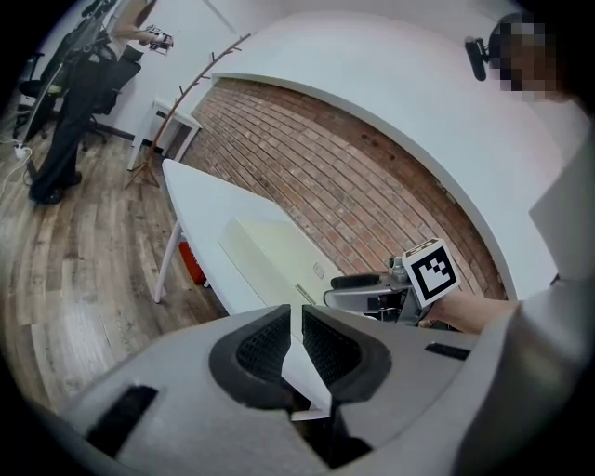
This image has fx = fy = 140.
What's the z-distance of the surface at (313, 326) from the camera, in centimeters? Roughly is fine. The surface at (313, 326) sits 9 centimeters from the camera.
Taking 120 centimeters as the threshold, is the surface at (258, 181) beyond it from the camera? no
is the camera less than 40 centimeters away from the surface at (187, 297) no
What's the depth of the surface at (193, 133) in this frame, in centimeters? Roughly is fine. In camera coordinates, the surface at (193, 133) has a depth of 113 centimeters.
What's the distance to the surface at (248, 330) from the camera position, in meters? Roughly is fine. The surface at (248, 330) appears at a camera distance of 0.07 meters.
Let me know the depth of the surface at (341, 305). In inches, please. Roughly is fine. The surface at (341, 305) is at a depth of 7 inches.
